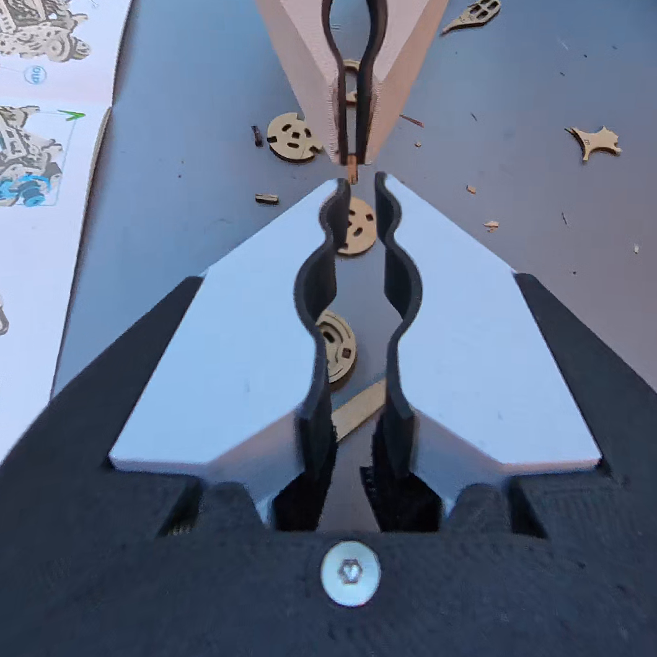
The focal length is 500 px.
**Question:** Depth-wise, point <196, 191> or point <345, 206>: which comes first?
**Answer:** Point <345, 206>

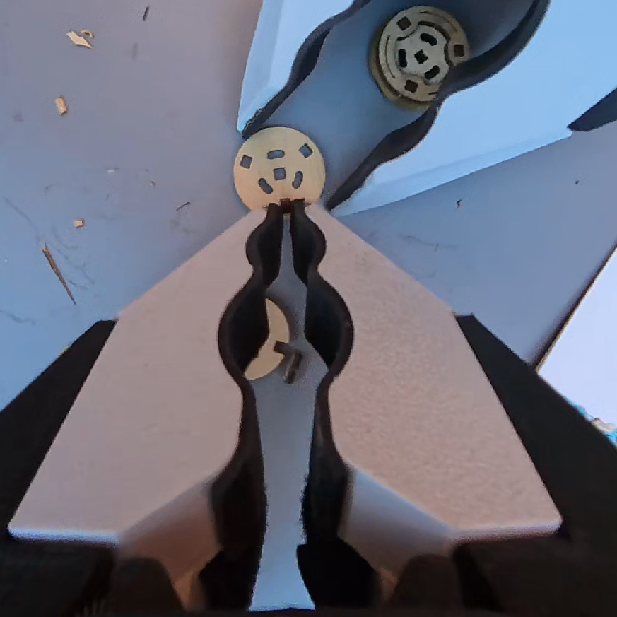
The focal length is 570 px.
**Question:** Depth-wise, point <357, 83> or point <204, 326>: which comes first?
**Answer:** Point <204, 326>

